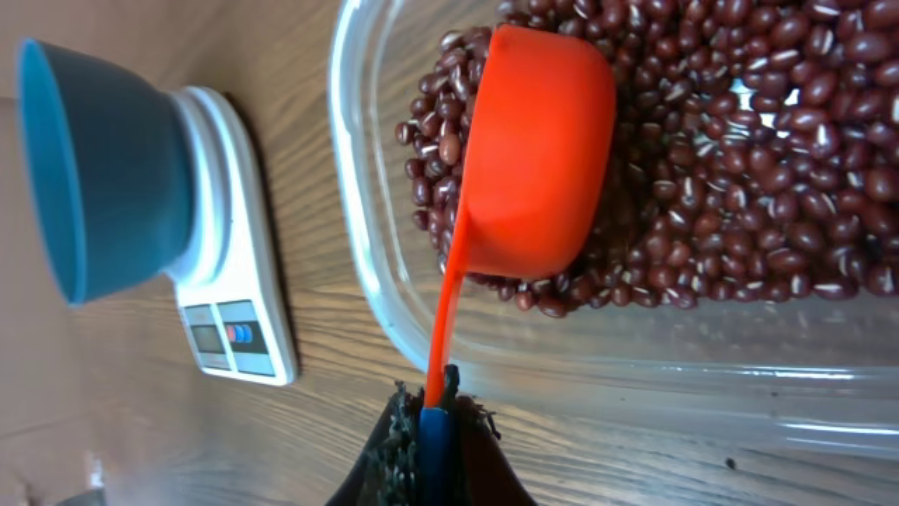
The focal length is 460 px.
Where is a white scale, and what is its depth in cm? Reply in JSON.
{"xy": [222, 273], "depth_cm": 32.1}
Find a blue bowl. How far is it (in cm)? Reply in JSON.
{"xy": [107, 159], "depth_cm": 24.5}
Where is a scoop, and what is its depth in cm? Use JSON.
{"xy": [544, 107], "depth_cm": 9.2}
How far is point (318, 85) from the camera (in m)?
0.26
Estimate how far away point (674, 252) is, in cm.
11.8
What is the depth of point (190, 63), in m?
0.37
